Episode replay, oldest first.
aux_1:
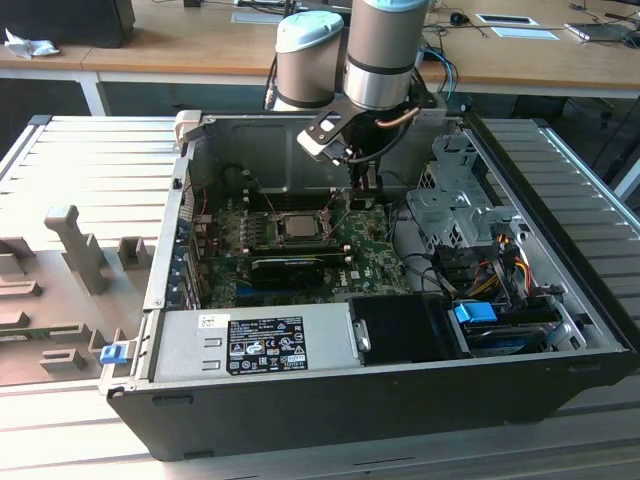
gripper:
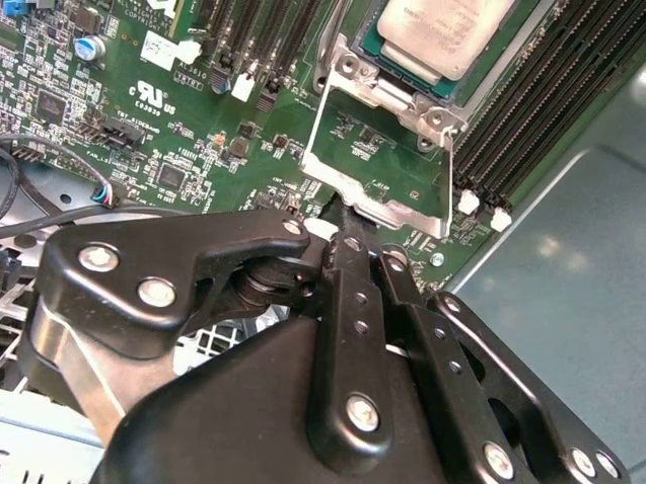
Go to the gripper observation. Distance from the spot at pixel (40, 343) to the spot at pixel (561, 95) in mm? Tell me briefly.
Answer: The distance is about 208 millimeters.
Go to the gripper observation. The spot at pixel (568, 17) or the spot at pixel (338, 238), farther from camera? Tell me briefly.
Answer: It's the spot at pixel (568, 17).
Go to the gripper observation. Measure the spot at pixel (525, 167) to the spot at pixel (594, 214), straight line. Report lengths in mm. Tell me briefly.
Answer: They're about 39 millimeters apart.
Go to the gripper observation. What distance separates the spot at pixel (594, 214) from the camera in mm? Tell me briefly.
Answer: Roughly 169 millimeters.
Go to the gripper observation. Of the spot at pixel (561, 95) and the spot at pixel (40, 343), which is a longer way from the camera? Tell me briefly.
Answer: I'd go with the spot at pixel (561, 95).
